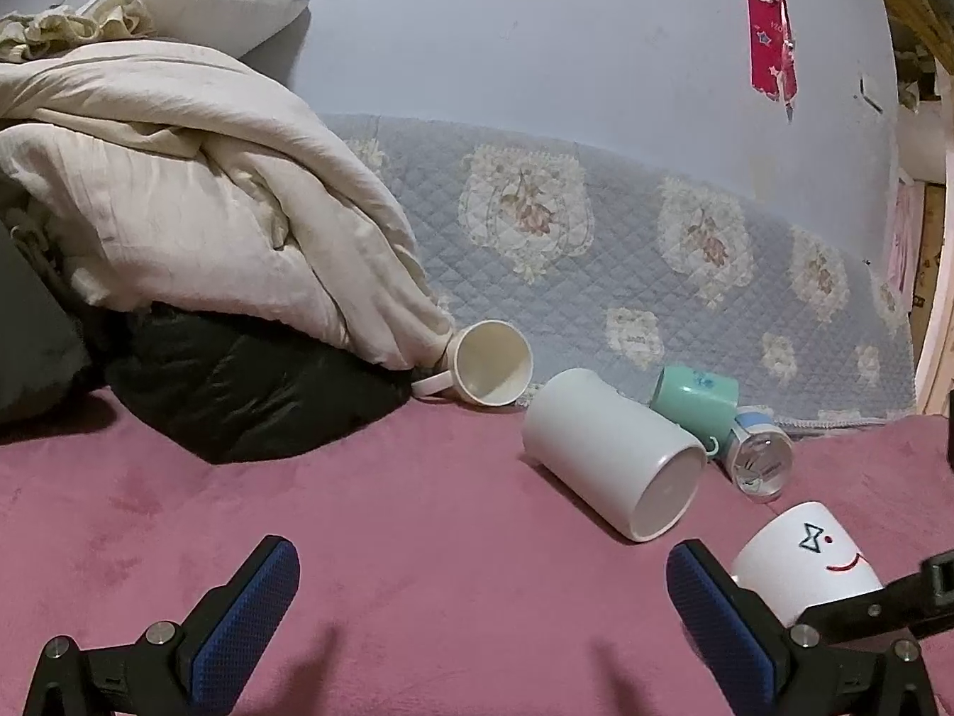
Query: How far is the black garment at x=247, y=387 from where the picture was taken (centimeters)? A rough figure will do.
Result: Depth: 26 cm.
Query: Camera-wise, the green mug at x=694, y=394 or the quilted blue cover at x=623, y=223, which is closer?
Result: The green mug.
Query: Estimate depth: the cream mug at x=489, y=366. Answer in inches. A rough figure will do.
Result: That's 17 in.
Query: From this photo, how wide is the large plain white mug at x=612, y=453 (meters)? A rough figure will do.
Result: About 0.07 m.
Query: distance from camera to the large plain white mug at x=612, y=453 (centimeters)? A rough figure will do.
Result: Close to 25 cm.
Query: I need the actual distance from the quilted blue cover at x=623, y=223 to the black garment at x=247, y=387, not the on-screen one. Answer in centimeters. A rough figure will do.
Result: I'd say 54 cm.
